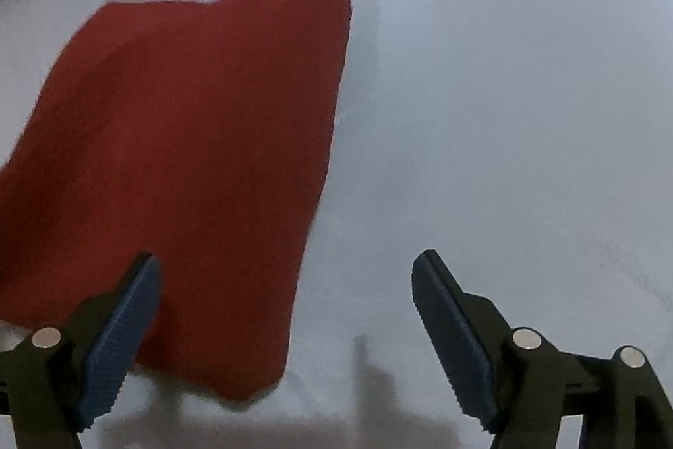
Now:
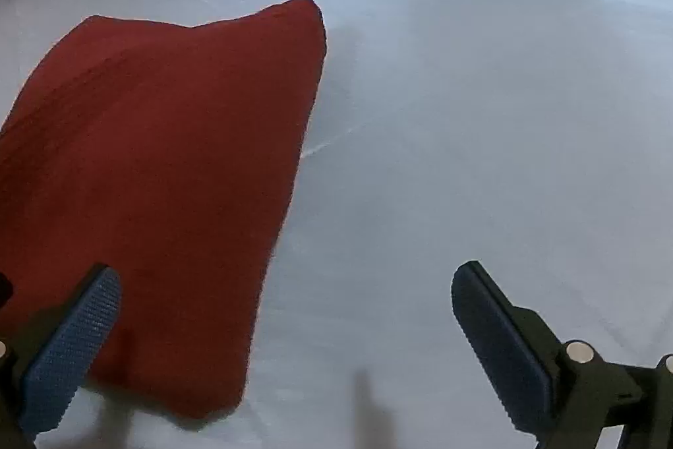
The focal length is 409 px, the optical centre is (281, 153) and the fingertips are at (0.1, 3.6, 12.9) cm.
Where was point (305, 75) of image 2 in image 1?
[331, 40]
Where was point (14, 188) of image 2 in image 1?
[46, 187]
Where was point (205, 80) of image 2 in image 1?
[233, 58]
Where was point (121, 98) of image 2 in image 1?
[149, 85]
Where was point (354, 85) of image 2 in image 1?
[379, 47]
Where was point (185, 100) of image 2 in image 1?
[214, 81]
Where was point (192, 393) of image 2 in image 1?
[240, 374]
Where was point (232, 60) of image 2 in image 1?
[258, 35]
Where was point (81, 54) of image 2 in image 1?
[100, 41]
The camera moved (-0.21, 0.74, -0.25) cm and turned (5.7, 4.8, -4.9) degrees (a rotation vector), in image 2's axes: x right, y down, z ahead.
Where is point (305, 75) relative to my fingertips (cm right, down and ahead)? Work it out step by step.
Same point in image 1: (331, 40)
Lens distortion: too large to triangulate
Depth by eye: about 24.7 cm
Right of the camera = (x - centre x) * depth / focal length = (305 - 281) * 24.7 / 409 = 1.4 cm
Down from the camera = (y - centre y) * depth / focal length = (75 - 153) * 24.7 / 409 = -4.7 cm
From the fingertips = (right, down, depth) - fingertips = (1.4, -4.7, 24.7) - (0.1, 3.6, 12.9) = (1.3, -8.3, 11.8) cm
Between the fingers? no
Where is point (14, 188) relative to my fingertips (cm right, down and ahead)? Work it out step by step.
Same point in image 1: (46, 187)
Lens distortion: too large to triangulate
Depth by eye: about 20.1 cm
Right of the camera: about -15.6 cm
Down from the camera: about 2.0 cm
From the fingertips = (right, down, depth) - fingertips = (-15.6, 2.0, 20.1) - (0.1, 3.6, 12.9) = (-15.7, -1.6, 7.2) cm
Between the fingers? no
